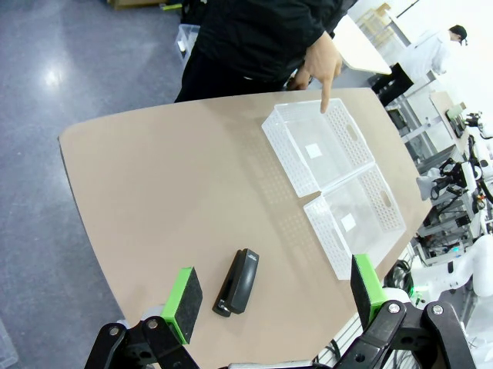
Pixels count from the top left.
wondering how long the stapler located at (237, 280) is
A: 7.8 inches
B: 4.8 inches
B

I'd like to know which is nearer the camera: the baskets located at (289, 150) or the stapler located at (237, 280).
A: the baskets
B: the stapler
B

